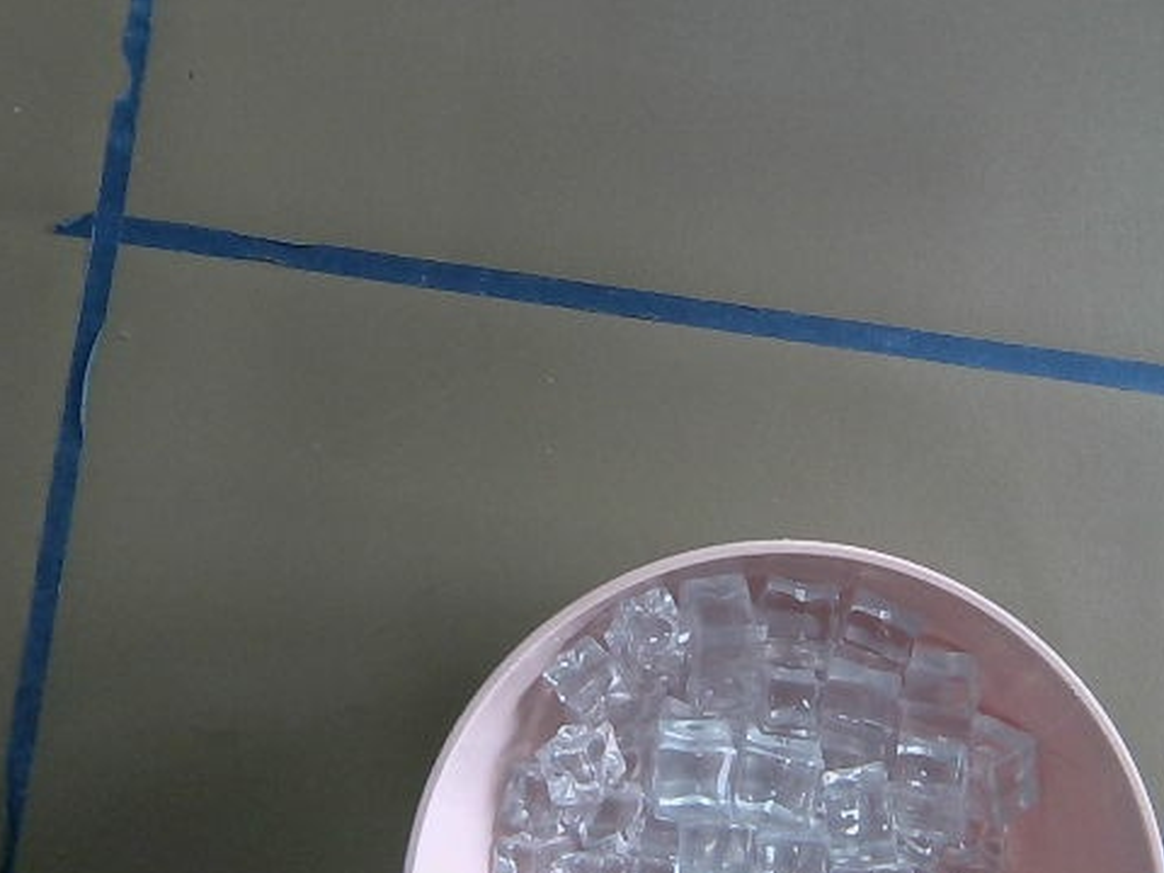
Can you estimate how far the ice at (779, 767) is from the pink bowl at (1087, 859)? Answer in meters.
about 0.091 m

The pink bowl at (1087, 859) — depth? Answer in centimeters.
about 32.2 cm

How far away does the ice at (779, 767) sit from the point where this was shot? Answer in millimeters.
about 337 mm

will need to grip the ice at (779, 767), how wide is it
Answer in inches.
about 0.9 in

